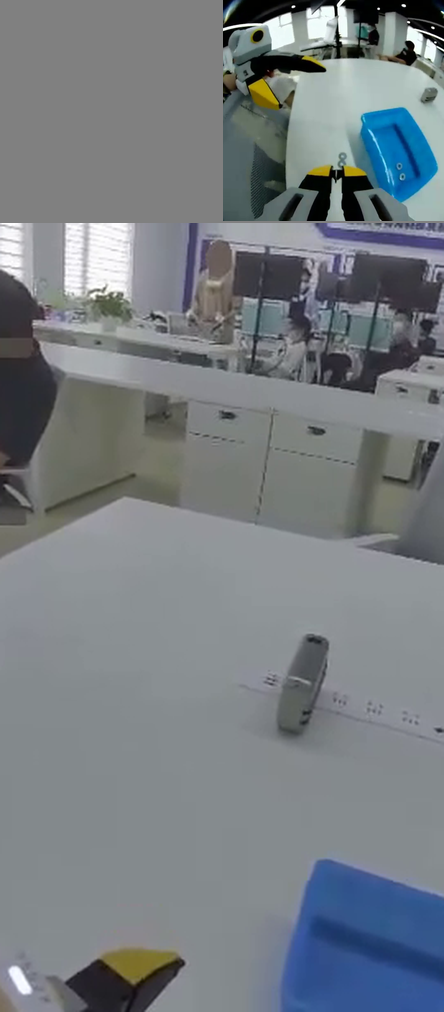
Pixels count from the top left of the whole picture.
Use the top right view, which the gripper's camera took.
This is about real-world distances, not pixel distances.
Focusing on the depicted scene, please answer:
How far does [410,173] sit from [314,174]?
0.20 m

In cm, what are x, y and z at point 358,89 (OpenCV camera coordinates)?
(8.6, -7.3, 33.2)

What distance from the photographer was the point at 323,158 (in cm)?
17.1

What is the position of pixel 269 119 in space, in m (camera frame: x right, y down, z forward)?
(-0.158, 0.018, 0.201)

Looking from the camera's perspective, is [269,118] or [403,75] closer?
[269,118]

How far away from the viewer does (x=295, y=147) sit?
188 millimetres

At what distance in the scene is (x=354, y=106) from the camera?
269 mm

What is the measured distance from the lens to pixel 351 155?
172 millimetres

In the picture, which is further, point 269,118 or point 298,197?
point 269,118

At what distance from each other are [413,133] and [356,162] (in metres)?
0.14

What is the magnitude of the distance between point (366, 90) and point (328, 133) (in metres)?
0.21

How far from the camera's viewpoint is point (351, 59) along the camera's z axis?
2.098 feet

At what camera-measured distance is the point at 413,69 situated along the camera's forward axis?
0.63m

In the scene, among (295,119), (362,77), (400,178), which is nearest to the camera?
(400,178)

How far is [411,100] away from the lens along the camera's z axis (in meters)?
0.29

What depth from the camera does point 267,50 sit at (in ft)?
0.43

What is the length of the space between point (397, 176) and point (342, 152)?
0.13m
